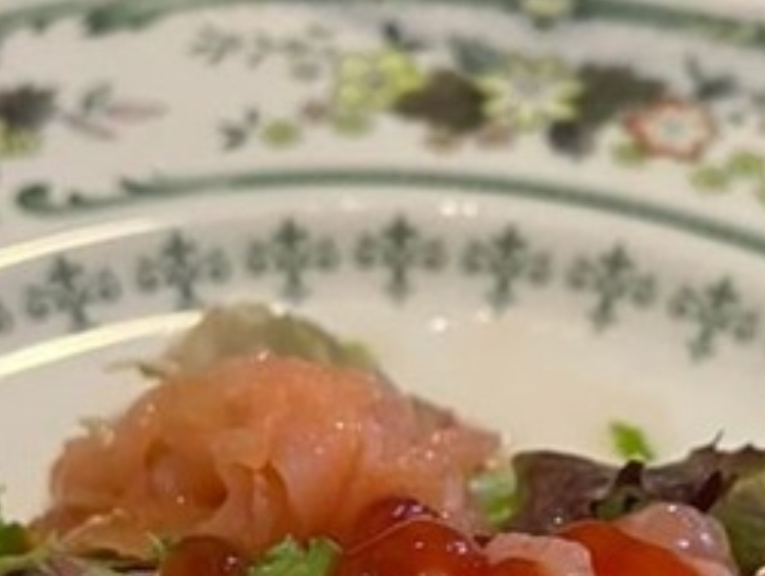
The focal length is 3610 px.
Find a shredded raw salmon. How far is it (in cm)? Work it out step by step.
Position in the image: (258, 458)
Edges: (50, 488), (485, 433)
Span in pixels = √((485 - 50)² + (488 - 433)²) = 438 px
Physical span ≈ 5.0 cm
Depth = focal length × physical span / span in pixels = 3610 × 5.0 / 438 = 41.2 cm
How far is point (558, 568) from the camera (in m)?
0.369
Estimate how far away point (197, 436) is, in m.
0.412
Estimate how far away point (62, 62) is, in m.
0.498
